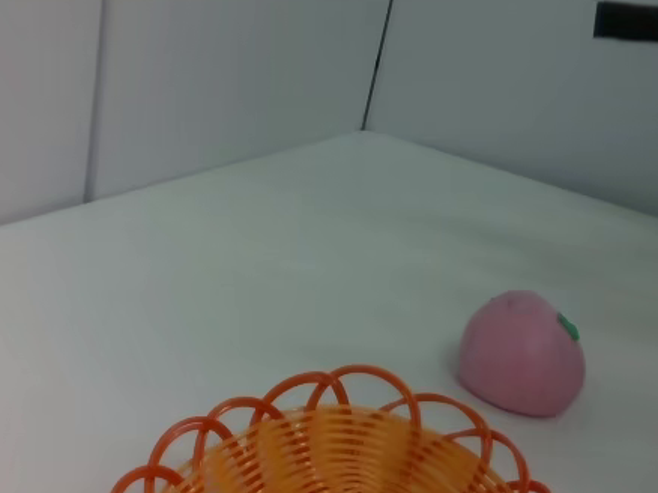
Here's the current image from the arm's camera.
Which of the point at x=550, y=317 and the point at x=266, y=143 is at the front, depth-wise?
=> point at x=550, y=317
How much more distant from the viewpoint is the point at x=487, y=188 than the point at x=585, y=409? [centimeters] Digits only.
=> 33.3
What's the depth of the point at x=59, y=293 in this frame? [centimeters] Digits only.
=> 45.8
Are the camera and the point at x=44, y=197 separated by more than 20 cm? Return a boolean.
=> true
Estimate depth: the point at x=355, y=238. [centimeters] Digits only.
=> 61.2
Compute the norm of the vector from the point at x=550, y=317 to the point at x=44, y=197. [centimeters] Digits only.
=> 30.3
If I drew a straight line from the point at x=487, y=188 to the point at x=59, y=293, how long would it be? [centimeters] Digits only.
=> 43.1
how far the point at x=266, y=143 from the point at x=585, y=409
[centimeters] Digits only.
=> 37.5
